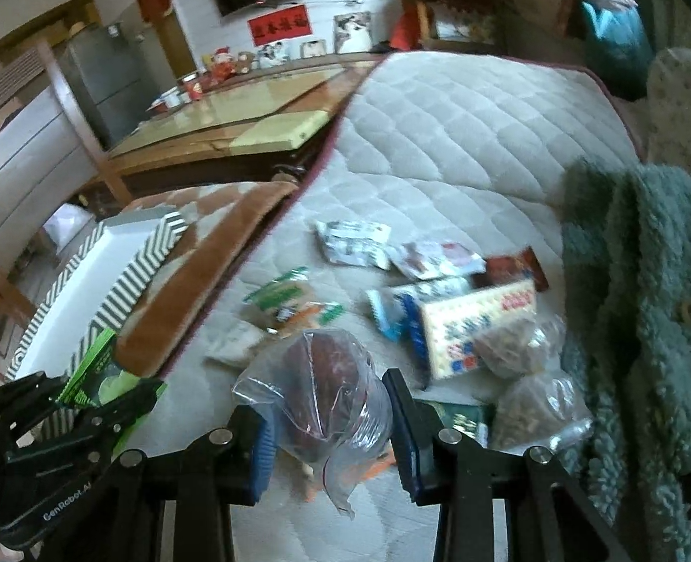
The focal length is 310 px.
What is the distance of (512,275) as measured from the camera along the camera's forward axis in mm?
250

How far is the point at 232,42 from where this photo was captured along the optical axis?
67.07 inches

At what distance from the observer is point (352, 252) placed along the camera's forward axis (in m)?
0.29

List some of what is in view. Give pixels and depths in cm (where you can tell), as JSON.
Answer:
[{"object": "blue pack", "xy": [392, 315], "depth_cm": 23.4}, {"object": "grey-green coat", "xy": [645, 294]}, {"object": "clear bag", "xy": [326, 395]}, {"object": "yellow box", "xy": [471, 325], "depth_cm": 20.8}]

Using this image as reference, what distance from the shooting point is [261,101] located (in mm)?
806

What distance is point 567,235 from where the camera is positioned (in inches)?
12.04

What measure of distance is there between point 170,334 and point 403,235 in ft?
0.87

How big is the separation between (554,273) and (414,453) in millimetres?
307

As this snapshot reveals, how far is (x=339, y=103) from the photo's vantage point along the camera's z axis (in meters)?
0.65

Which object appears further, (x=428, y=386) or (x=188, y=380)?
(x=188, y=380)

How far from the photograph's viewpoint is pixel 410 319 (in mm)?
214

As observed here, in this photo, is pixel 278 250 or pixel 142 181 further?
pixel 142 181

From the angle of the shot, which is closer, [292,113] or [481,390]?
[481,390]

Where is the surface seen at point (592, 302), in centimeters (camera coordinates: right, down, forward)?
(25.6, 1.7, 24.2)

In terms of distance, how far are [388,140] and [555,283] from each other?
299mm

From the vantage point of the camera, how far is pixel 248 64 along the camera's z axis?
1.78m

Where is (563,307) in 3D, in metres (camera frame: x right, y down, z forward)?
(0.222, 0.023, 0.256)

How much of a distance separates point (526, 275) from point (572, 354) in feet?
0.28
